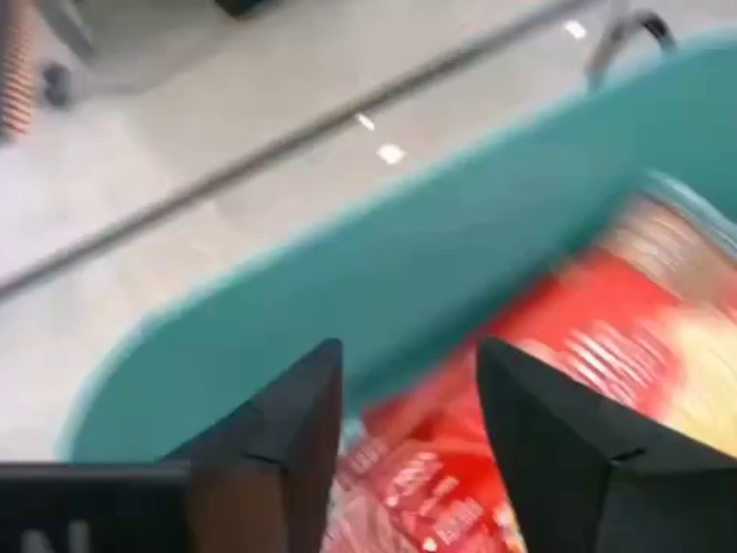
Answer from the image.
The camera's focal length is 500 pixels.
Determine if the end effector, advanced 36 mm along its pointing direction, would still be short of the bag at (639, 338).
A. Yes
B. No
A
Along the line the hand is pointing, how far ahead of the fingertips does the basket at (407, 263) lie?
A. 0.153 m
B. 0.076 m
B
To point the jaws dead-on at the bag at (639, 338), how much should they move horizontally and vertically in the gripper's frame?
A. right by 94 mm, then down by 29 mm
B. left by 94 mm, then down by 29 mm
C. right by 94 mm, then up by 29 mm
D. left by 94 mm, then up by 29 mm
A
